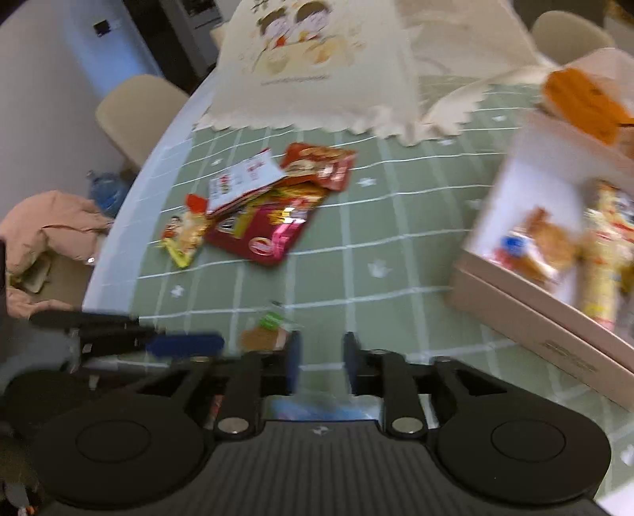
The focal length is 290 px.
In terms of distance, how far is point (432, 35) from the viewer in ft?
1.49

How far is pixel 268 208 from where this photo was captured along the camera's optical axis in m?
0.27

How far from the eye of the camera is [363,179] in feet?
0.94

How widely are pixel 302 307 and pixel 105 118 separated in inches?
37.39

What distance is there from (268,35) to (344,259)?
1.200 ft

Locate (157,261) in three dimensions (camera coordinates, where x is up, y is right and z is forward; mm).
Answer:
(6, -186, 300)

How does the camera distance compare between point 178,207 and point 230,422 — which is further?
point 178,207

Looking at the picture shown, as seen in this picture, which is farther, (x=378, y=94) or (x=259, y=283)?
(x=378, y=94)

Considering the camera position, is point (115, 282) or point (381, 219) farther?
point (115, 282)

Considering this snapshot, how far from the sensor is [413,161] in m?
0.28

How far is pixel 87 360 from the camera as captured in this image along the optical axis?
0.12m

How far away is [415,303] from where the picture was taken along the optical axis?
207mm

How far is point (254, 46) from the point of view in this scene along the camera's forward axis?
1.161ft

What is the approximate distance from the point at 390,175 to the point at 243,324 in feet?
0.65

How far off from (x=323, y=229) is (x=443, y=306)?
0.12 meters

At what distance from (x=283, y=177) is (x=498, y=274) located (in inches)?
8.04

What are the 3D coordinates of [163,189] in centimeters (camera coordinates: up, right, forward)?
(11.5, -23.3, 38.2)

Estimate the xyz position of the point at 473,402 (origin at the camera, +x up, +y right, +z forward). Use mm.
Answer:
(-33, 37, 60)

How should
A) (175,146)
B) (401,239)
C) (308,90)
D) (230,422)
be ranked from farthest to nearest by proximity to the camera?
(175,146)
(308,90)
(401,239)
(230,422)

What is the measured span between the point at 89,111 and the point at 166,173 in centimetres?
215.7

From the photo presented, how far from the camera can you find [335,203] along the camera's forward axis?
27.8 cm

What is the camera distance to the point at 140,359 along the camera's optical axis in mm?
237

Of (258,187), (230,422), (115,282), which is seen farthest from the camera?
(115,282)
